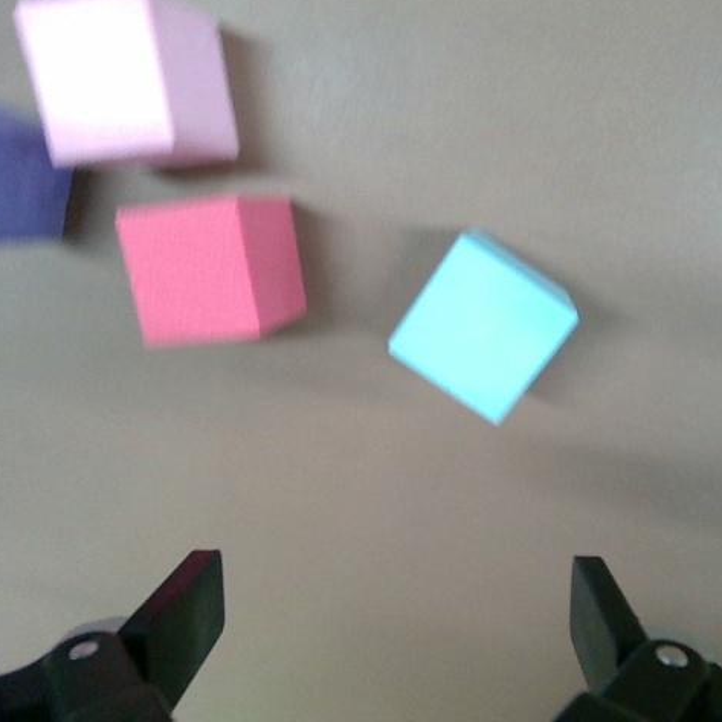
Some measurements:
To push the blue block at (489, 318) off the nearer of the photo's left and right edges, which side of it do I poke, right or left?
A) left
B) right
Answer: A
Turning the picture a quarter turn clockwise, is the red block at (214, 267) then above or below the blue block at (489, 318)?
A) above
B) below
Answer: A
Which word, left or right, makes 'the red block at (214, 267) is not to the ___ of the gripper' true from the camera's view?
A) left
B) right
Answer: B
